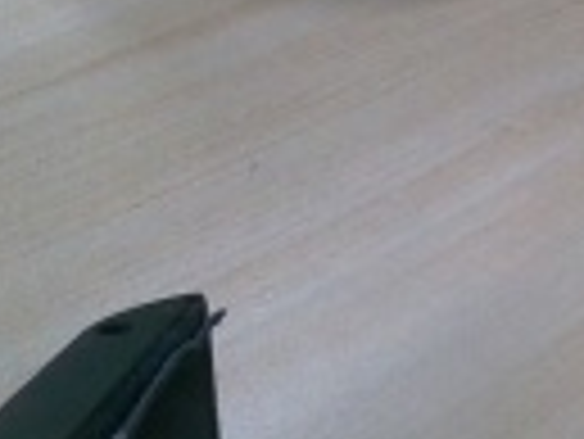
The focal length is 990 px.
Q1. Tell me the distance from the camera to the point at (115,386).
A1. It's 8.3 cm away.

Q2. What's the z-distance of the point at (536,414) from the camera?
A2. I'd say 15.3 cm.

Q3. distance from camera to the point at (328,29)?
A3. Roughly 19.0 cm.

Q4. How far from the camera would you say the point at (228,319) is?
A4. 15.6 cm from the camera.

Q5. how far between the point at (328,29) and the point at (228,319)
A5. Roughly 6.4 cm.

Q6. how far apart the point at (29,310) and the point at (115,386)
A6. My estimate is 7.4 cm.

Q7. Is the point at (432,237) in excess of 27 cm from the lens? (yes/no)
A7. No.

